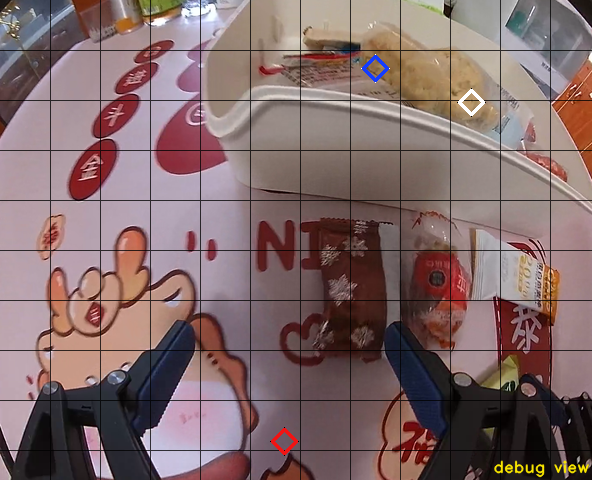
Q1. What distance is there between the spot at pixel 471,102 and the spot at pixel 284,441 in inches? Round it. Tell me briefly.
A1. Estimated: 10 inches.

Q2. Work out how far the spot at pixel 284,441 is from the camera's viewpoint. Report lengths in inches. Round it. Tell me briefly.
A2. Around 5 inches.

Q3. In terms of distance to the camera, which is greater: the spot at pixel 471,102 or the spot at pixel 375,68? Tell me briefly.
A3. The spot at pixel 375,68 is further away.

